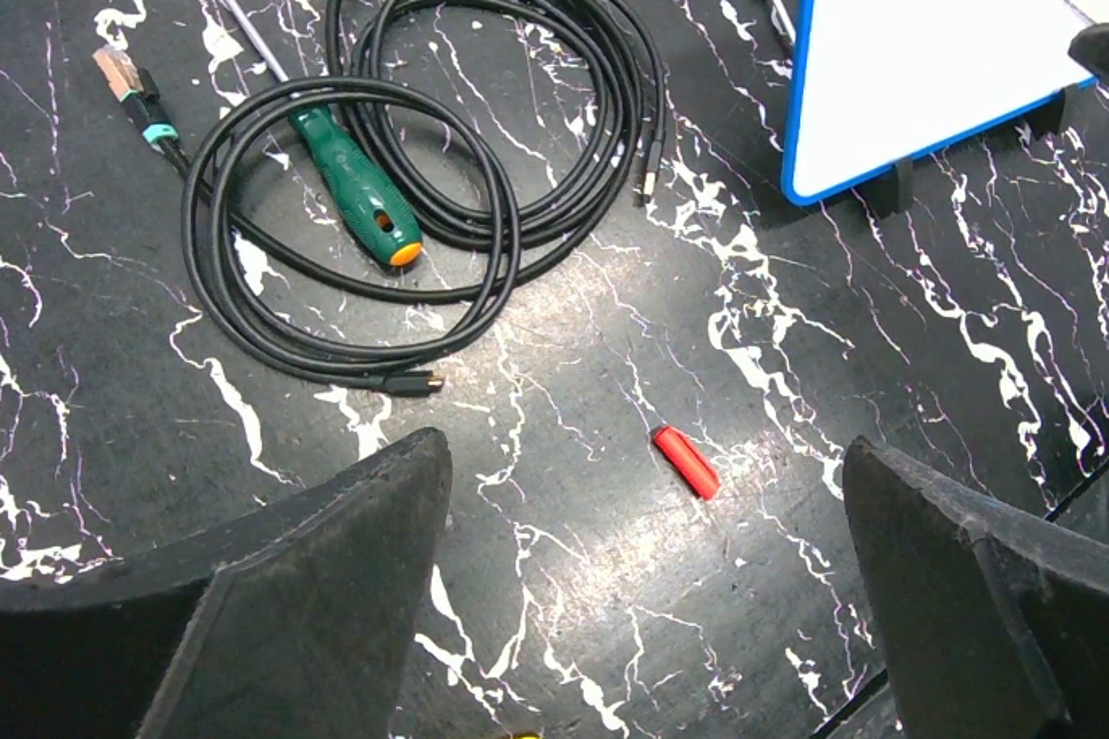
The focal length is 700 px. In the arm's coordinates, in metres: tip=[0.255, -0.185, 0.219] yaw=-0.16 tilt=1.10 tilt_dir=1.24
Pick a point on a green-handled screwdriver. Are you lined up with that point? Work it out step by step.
Green-handled screwdriver: at (379, 219)
Where the gripper would land, going straight down: (514, 471)
Error right in the picture ~ -0.069 m
Error up in the picture ~ 0.110 m
Picture right, in the arm's axes = (cos(yaw), sin(yaw)) = (cos(-0.16), sin(-0.16)) = (0.987, -0.159)
Picture up, in the arm's axes = (-sin(yaw), cos(yaw)) = (0.159, 0.987)
Move = error right * picture right + error up * picture up = -0.069 * (0.987, -0.159) + 0.110 * (0.159, 0.987) = (-0.051, 0.120) m
Goal = tip + move = (0.255, -0.185) + (-0.051, 0.120) = (0.204, -0.065) m
Length of the move = sqrt((-0.051)**2 + 0.120**2) = 0.130 m
Lined up (within 0.02 m)? 0.130 >= 0.02, so no
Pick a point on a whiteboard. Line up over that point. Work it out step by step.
Whiteboard: at (931, 44)
Where the gripper would land, going straight down: (514, 471)
Error right in the picture ~ 0.187 m
Error up in the picture ~ 0.214 m
Picture right, in the arm's axes = (cos(yaw), sin(yaw)) = (cos(-0.16), sin(-0.16)) = (0.987, -0.159)
Picture up, in the arm's axes = (-sin(yaw), cos(yaw)) = (0.159, 0.987)
Move = error right * picture right + error up * picture up = 0.187 * (0.987, -0.159) + 0.214 * (0.159, 0.987) = (0.219, 0.181) m
Goal = tip + move = (0.255, -0.185) + (0.219, 0.181) = (0.474, -0.004) m
Length of the move = sqrt(0.219**2 + 0.181**2) = 0.284 m
Lined up before moving (within 0.02 m)? 0.284 >= 0.02, so no
